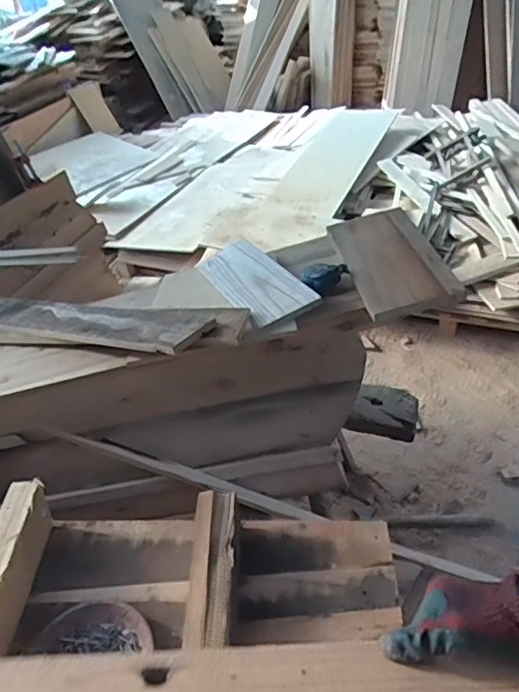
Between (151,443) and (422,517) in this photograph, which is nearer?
(151,443)

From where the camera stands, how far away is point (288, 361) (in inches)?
40.70

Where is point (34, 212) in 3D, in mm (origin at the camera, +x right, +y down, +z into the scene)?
(-740, -440, 1814)

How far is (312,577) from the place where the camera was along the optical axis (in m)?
0.824

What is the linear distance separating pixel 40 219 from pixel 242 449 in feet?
3.839

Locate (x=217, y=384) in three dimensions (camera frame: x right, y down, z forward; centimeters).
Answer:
(-8.1, 7.3, 104.7)

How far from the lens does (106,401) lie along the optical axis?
41.10 inches

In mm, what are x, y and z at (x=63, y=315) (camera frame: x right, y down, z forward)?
(-402, -63, 1126)

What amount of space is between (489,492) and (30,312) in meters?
1.441

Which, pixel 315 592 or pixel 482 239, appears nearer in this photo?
pixel 315 592

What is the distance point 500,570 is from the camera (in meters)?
1.531

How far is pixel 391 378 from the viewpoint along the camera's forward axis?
7.419 feet

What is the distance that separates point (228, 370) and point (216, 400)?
3.01 inches

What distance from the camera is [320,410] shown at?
3.628ft

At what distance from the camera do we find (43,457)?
1.100 meters

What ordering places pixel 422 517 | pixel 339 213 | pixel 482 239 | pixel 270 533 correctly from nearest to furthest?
pixel 270 533 < pixel 422 517 < pixel 482 239 < pixel 339 213

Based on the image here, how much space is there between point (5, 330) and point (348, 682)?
0.977 metres

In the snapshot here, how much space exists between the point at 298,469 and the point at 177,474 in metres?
0.255

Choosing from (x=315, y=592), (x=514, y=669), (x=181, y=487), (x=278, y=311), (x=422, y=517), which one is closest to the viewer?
(x=514, y=669)

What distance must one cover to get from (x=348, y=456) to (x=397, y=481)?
17.7 centimetres

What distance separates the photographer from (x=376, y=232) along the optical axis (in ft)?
3.707

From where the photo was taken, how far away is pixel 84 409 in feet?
3.431
